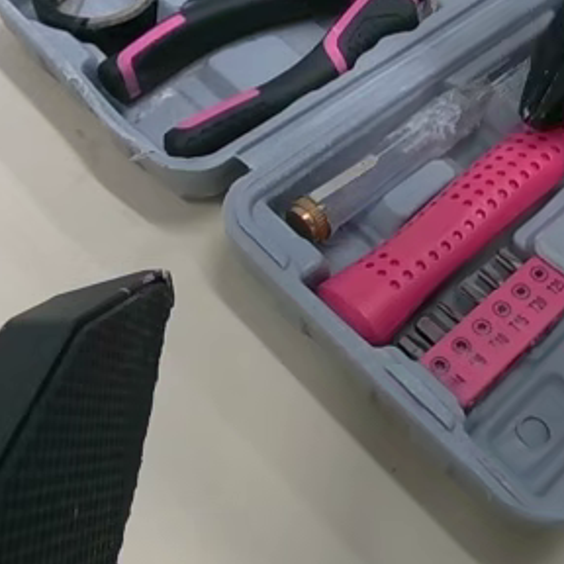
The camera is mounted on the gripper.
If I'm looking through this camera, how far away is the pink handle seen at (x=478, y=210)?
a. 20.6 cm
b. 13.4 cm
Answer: a
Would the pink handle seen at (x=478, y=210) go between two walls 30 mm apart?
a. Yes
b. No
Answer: a
